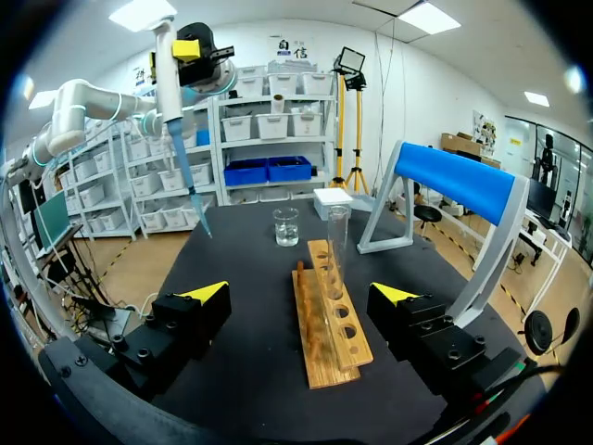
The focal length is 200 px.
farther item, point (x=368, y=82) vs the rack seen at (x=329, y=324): point (x=368, y=82)
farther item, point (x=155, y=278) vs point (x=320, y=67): point (x=320, y=67)
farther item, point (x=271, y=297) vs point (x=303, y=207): point (x=303, y=207)
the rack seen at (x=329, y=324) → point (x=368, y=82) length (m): 2.75
